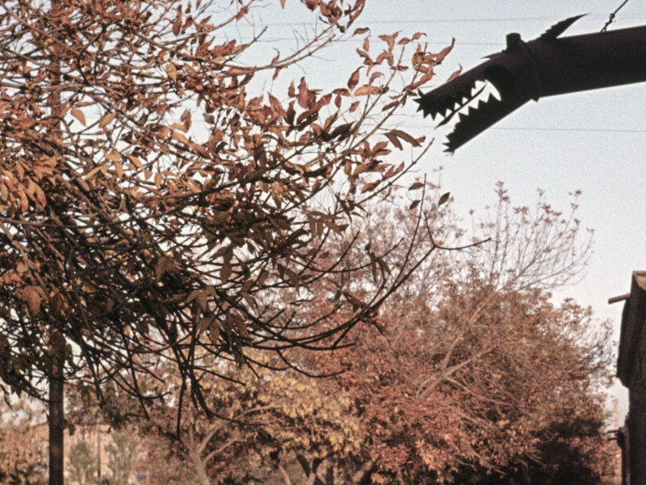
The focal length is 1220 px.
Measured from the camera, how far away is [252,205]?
657 centimetres

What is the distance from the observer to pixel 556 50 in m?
3.52

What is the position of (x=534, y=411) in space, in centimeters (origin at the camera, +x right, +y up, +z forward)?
(541, -434, 3077)

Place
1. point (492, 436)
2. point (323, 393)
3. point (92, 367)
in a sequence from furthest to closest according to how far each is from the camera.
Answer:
point (492, 436)
point (323, 393)
point (92, 367)

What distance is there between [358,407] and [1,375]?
1831cm

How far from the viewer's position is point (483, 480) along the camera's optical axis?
38815 millimetres

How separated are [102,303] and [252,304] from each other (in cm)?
126

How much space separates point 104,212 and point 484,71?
3.54m

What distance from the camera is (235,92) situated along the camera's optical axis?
7.20 meters

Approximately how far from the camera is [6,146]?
6.60 m

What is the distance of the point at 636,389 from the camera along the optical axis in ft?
96.4

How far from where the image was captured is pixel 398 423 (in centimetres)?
2518

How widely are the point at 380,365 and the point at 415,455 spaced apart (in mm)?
2957

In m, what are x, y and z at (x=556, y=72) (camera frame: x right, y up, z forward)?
(0.68, 0.50, 3.53)

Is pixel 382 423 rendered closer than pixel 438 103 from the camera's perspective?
No

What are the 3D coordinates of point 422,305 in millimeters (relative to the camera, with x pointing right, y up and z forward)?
(2132, -1356, 25944)

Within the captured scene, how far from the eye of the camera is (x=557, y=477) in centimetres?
4606

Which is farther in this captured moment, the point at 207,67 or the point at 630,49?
the point at 207,67

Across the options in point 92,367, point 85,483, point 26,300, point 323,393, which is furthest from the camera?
point 85,483

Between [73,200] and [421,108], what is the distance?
12.8ft

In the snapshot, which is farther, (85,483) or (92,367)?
(85,483)

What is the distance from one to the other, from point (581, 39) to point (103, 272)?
3347 millimetres

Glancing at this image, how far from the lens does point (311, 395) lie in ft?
71.1
